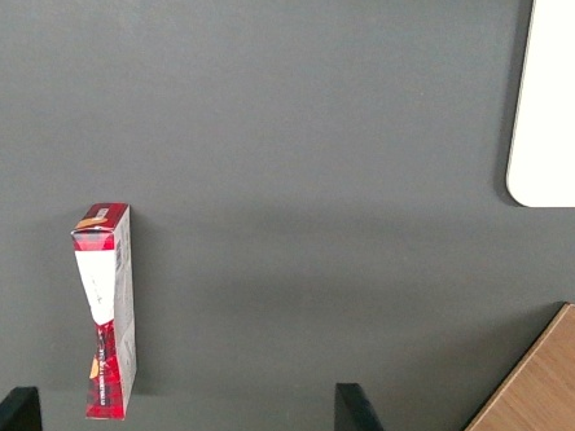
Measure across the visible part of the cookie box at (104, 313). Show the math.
True size ~ 22.6 cm
Edges: (100, 203), (109, 418)
Size in pixels = sqrt((109 - 100)**2 + (418 - 203)**2) = 215 px
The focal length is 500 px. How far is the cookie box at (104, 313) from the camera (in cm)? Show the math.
Depth = focal length * true size / size in pixels = 500 * 22.6 / 215 = 52.6 cm
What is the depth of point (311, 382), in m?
0.628
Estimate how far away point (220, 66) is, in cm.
52.1
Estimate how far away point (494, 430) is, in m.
0.592
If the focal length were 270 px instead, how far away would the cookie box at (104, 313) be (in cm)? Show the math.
Depth = focal length * true size / size in pixels = 270 * 22.6 / 215 = 28.4 cm
